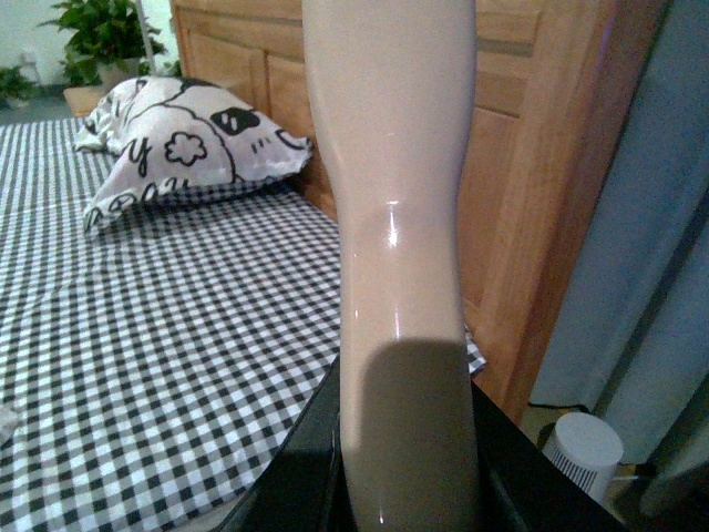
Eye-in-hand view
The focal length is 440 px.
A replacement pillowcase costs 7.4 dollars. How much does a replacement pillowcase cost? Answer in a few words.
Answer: 7.4 dollars
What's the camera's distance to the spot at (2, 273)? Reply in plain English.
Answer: 25.7 inches.
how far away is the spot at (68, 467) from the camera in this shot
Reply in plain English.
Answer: Roughly 15.3 inches from the viewpoint.
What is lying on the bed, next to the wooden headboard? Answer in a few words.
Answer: A white pillow with black print
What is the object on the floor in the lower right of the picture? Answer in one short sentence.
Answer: It is a white, rounded container with dark stripes on its side.
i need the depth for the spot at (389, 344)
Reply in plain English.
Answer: Around 2.9 inches.
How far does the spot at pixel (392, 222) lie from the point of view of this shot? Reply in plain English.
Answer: Its depth is about 3.2 inches.
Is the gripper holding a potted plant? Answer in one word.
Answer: No
